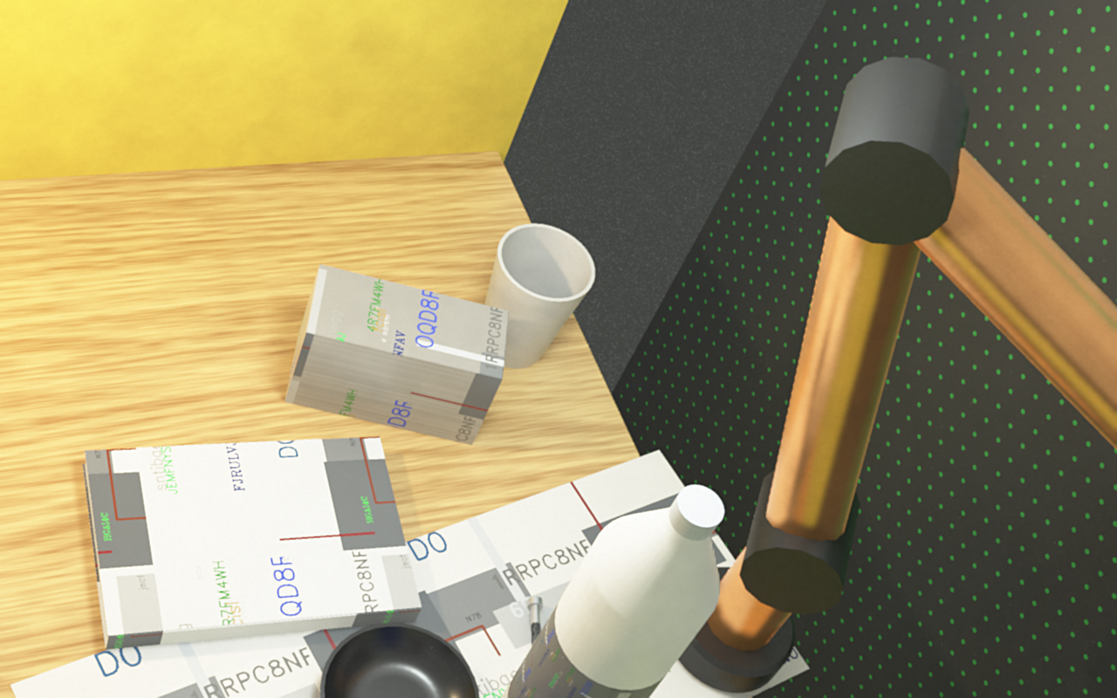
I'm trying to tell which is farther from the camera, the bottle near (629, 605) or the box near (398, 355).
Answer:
box
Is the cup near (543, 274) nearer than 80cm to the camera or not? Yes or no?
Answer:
No.
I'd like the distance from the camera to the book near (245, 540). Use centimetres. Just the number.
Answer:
125
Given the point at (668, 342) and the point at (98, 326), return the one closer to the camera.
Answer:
point at (98, 326)
